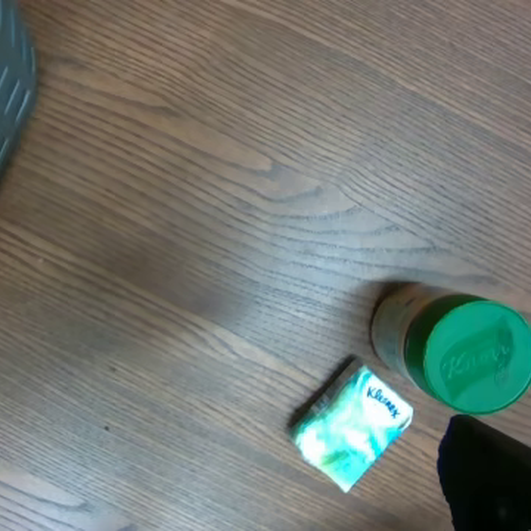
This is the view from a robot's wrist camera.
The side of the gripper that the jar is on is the right.
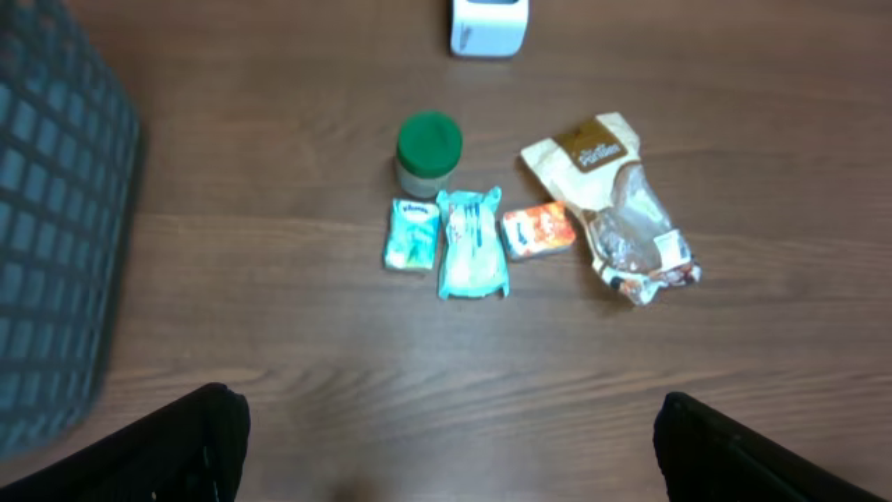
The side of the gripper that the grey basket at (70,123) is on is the left.
